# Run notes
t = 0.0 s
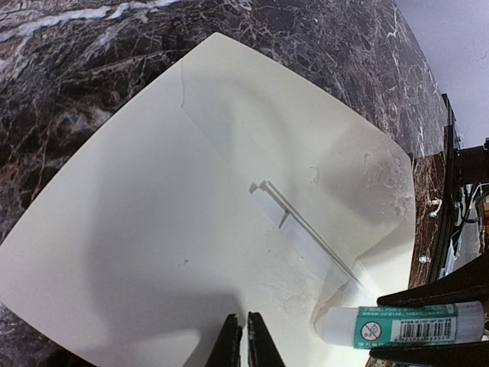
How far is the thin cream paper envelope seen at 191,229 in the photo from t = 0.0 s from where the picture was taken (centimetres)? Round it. 9 centimetres
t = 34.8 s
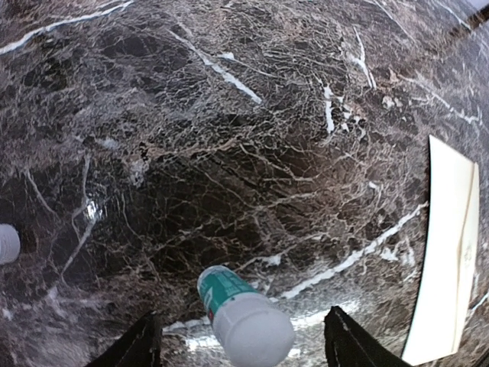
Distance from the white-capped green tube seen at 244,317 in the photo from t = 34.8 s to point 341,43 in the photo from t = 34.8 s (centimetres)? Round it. 23 centimetres
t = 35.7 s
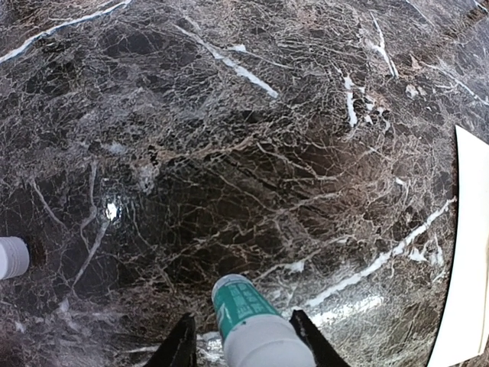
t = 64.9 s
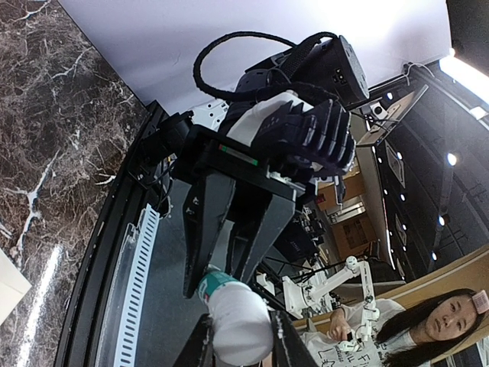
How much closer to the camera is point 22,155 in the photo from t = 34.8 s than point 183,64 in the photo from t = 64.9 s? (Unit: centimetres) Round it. 51 centimetres
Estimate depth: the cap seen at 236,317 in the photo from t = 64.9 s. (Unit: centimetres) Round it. 8 centimetres
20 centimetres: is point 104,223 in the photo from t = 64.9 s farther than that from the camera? Yes
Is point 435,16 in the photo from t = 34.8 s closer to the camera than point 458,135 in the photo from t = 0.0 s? Yes
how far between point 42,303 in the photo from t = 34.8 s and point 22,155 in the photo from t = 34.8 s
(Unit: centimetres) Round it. 9 centimetres
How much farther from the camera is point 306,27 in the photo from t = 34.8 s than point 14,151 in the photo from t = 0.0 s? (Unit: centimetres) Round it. 13 centimetres
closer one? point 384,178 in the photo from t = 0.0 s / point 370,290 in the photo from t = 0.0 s Point 384,178 in the photo from t = 0.0 s
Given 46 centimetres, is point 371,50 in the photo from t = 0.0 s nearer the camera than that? Yes
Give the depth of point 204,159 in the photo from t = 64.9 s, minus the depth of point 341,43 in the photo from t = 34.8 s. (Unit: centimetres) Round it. -4 centimetres
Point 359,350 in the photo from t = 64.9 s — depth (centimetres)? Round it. 74 centimetres
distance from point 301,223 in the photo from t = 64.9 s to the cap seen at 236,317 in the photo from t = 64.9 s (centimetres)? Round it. 360 centimetres
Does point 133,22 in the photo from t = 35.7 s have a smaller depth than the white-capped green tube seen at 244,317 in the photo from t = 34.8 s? No
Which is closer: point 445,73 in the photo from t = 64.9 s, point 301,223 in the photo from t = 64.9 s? Point 445,73 in the photo from t = 64.9 s
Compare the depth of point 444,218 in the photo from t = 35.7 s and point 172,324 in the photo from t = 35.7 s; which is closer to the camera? Point 172,324 in the photo from t = 35.7 s
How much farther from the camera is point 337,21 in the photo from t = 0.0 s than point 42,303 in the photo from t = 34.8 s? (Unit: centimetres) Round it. 6 centimetres
